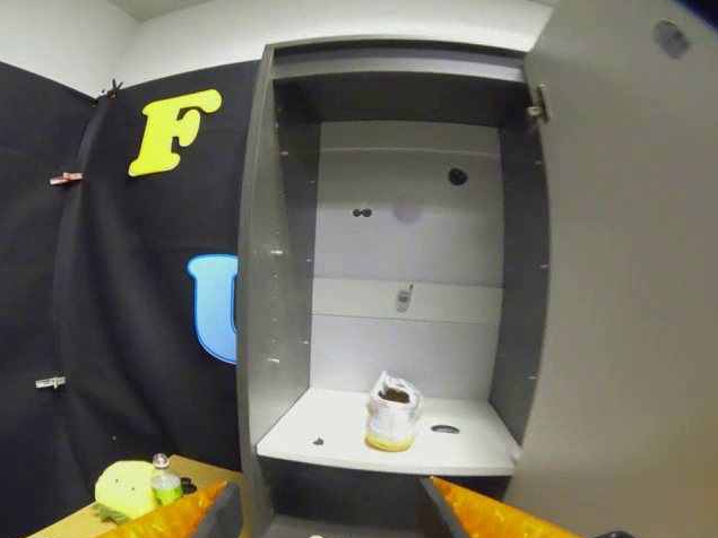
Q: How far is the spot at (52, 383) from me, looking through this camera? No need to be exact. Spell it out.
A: seventy-nine centimetres
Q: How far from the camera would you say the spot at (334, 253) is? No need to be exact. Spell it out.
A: seventy-three centimetres
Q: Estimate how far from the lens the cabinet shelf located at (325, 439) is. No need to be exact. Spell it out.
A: forty-six centimetres
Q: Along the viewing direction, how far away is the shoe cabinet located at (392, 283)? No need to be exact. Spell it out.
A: seventy-one centimetres
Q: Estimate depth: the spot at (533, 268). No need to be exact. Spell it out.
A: fifty-two centimetres
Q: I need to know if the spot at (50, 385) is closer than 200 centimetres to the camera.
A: yes
